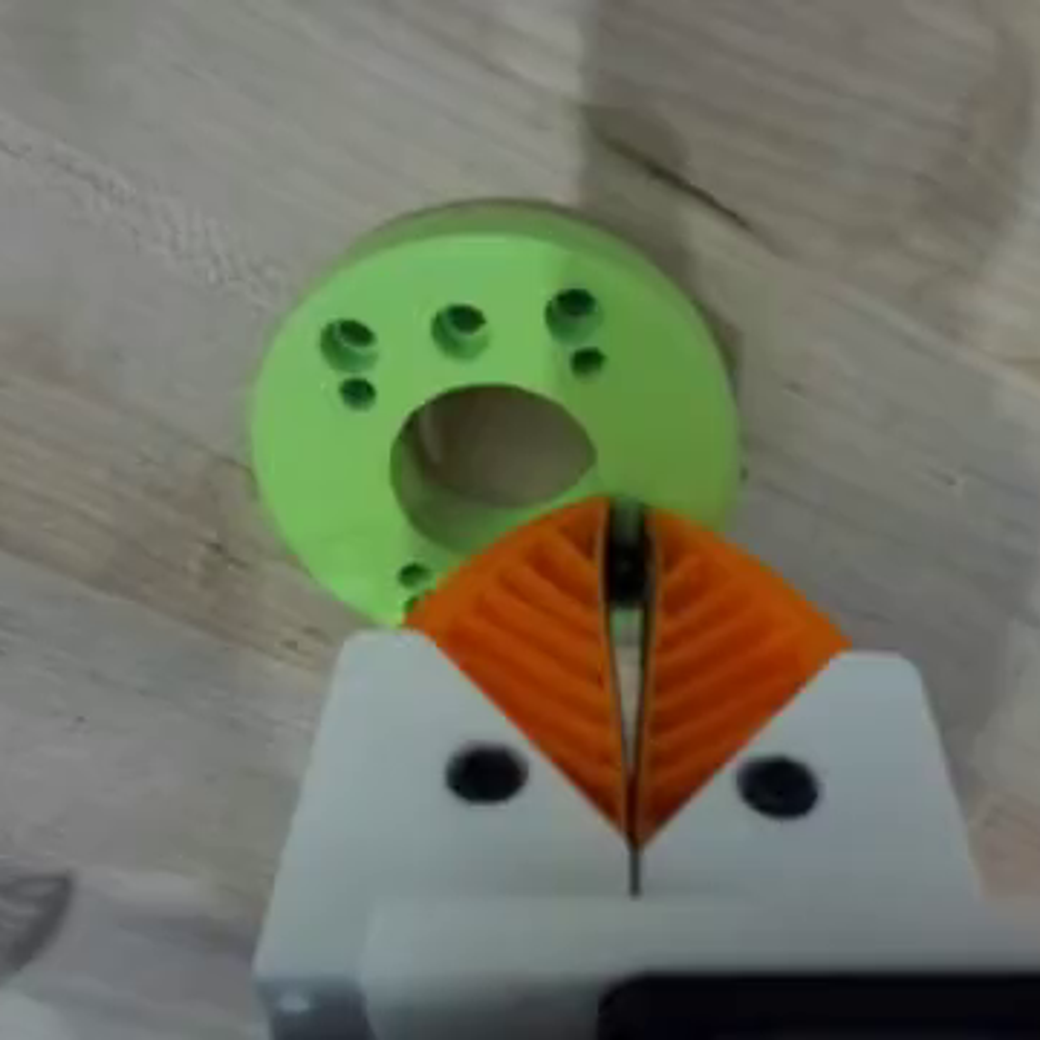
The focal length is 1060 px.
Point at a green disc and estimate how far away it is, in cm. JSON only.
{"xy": [492, 293], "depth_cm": 17.8}
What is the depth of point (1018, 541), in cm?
22.5
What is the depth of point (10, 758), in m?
0.259
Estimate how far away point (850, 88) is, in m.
0.177
